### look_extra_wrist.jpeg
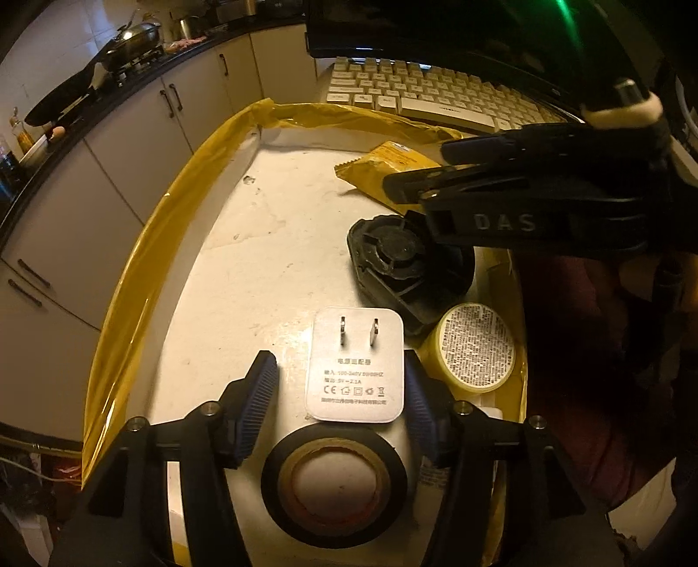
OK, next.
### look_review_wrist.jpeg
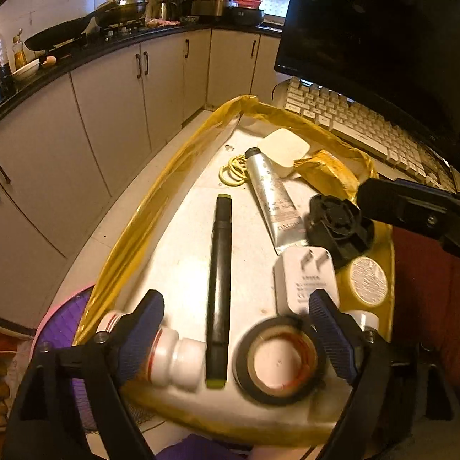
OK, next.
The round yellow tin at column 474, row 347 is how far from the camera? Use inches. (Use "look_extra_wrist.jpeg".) 3.9
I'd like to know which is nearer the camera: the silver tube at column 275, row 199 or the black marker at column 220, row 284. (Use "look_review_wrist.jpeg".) black marker
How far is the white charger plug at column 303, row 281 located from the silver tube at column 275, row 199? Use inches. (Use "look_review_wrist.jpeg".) 3.1
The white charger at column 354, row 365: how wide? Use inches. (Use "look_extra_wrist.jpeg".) 1.5
